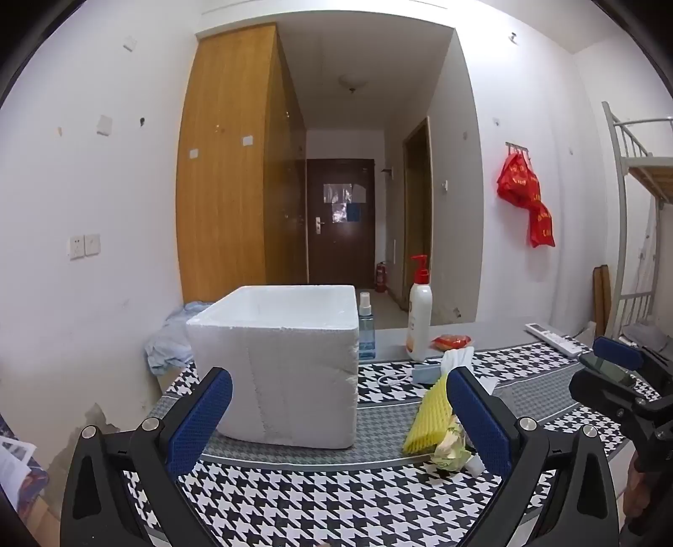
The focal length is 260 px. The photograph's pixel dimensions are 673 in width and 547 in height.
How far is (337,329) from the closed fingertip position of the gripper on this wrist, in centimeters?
9.9

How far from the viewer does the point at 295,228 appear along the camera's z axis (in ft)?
8.779

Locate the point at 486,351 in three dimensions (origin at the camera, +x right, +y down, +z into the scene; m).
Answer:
(0.319, 0.126, 0.482)

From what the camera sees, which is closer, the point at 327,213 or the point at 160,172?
the point at 160,172

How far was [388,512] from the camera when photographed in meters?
0.179

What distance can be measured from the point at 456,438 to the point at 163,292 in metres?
1.519

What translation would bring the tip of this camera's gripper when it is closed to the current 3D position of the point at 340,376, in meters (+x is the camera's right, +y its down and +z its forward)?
(0.002, 0.047, 0.111)

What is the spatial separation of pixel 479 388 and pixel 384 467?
219mm

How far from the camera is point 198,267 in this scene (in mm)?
1419

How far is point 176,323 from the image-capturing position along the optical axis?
122.2 centimetres

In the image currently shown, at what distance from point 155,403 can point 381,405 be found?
132.1cm

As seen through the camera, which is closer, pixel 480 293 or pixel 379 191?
pixel 480 293

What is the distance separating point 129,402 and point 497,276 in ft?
6.969

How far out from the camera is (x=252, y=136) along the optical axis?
1.239m

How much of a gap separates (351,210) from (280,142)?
2.207m

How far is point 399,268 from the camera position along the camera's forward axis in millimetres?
3177

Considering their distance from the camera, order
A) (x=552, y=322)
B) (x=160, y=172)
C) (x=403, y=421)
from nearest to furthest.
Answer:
1. (x=403, y=421)
2. (x=160, y=172)
3. (x=552, y=322)

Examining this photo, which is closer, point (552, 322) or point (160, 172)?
point (160, 172)

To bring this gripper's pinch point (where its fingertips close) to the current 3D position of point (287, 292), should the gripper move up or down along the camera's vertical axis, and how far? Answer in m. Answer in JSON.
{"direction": "up", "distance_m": 0.035}

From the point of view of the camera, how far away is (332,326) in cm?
23.2

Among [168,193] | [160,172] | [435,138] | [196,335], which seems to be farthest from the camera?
[435,138]

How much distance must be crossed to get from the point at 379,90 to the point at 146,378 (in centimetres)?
321.8

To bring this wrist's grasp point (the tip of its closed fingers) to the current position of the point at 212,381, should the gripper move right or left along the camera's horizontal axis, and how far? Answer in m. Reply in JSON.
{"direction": "left", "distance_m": 0.051}

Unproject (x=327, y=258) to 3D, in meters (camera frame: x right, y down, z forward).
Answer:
(-0.164, -0.514, 3.949)

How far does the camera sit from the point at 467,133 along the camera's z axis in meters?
1.289

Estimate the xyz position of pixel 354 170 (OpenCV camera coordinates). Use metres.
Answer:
(0.241, -1.858, 3.641)

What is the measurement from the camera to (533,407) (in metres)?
0.289
